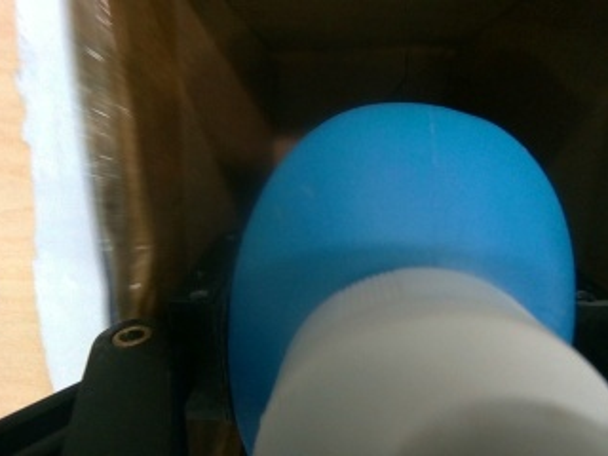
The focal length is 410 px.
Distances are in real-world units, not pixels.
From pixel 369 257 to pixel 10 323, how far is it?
27.1 centimetres

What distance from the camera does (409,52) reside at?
0.202m

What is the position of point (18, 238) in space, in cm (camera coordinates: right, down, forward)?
(-16.5, 0.6, 24.7)

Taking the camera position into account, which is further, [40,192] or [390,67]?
[40,192]

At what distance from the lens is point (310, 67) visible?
0.695 feet

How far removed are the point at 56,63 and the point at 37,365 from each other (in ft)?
0.594

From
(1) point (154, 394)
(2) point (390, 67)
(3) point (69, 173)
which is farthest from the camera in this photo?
(3) point (69, 173)

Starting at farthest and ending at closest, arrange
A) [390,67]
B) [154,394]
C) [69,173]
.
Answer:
[69,173] > [390,67] > [154,394]

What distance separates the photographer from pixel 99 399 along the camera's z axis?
0.220ft

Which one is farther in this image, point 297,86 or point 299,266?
point 297,86

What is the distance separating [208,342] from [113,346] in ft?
0.057

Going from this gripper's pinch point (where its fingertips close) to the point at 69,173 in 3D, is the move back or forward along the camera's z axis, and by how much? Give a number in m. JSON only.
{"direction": "forward", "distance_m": 0.120}

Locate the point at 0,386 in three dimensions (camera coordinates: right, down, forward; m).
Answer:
(-0.191, 0.100, 0.270)

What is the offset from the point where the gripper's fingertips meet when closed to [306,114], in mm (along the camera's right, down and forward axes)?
(-16, -66, 105)

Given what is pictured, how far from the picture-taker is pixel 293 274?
0.079 m

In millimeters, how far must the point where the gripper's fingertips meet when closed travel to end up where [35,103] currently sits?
209

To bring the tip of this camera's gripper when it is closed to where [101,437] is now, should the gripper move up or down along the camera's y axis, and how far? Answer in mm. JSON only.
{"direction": "down", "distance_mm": 23}

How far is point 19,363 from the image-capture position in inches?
10.46

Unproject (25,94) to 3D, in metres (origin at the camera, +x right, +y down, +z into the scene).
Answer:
(-0.149, -0.072, 0.228)

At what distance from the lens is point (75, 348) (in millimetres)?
258

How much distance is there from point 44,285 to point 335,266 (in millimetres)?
238

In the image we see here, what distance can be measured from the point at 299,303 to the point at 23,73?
229 mm

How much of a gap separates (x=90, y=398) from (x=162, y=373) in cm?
1.1

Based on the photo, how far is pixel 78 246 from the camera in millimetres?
240

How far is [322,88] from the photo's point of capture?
0.213 metres

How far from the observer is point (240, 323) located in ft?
0.277

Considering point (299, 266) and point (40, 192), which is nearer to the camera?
point (299, 266)
